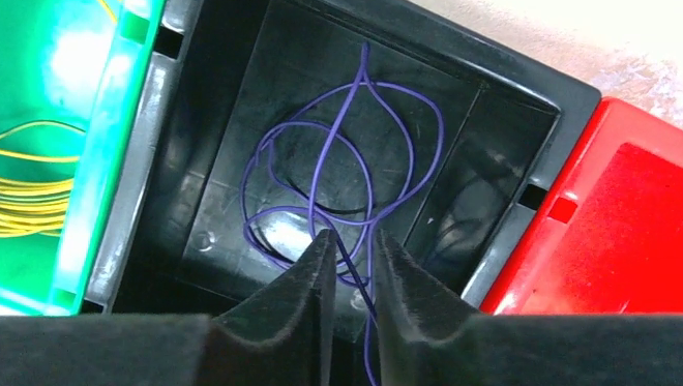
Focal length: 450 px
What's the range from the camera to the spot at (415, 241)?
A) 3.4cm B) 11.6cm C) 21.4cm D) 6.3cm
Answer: C)
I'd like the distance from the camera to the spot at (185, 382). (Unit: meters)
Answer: 0.031m.
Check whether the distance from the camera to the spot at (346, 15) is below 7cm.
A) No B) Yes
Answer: A)
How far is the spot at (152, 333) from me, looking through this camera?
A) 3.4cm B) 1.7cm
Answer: A)
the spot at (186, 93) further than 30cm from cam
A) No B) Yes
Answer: A)
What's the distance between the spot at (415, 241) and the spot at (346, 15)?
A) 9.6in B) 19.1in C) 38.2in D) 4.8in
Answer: D)
